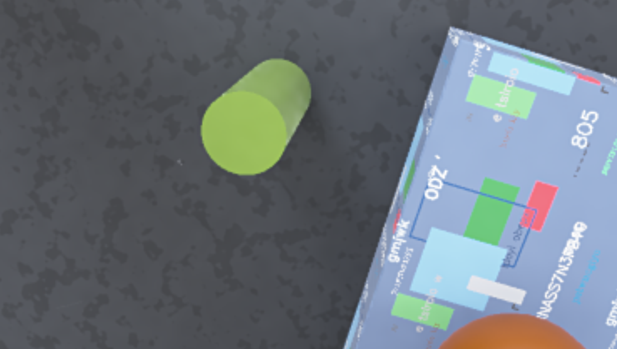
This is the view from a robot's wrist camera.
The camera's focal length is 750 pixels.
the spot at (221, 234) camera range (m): 0.345
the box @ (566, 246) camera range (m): 0.279
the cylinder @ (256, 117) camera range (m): 0.247
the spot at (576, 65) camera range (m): 0.304
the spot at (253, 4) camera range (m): 0.314
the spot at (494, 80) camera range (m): 0.265
